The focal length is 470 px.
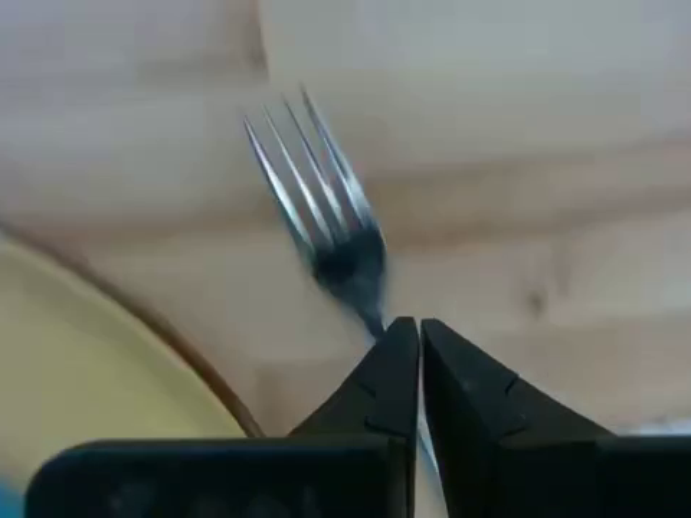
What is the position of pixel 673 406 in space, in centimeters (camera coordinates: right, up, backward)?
(12.4, -5.6, -16.7)

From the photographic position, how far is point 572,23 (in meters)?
0.134

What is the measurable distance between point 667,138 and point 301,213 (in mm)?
120

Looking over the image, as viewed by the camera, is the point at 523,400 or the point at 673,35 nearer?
the point at 523,400

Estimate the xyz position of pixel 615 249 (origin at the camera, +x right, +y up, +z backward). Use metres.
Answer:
(0.091, 0.003, -0.151)

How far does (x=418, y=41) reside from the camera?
138 mm

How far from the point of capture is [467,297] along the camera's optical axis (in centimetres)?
15.4

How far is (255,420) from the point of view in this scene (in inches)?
6.41

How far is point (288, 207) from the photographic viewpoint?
15.1 centimetres

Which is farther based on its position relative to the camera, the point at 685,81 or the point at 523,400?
the point at 685,81

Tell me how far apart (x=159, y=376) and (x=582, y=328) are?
0.144 meters

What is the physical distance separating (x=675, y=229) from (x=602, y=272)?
0.094 ft

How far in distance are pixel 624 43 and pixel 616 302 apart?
8.4 centimetres

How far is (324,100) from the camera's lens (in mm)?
144

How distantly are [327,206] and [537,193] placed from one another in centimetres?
6.7

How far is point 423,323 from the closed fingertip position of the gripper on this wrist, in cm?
0.5

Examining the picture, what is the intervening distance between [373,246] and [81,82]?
10.0cm

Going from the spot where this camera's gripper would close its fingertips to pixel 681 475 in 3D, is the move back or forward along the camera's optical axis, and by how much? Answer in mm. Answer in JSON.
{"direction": "back", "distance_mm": 74}

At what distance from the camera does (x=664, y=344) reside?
0.160 metres

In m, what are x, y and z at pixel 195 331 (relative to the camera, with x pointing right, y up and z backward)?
(-0.048, -0.023, -0.156)

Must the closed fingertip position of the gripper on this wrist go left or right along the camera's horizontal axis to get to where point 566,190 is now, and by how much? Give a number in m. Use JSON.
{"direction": "right", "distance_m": 0.052}

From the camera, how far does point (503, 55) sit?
5.40 inches

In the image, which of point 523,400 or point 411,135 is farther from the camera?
point 411,135

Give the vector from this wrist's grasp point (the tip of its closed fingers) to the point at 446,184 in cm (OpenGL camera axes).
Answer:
(1.2, 4.2, -3.8)

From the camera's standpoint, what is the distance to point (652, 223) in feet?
0.487
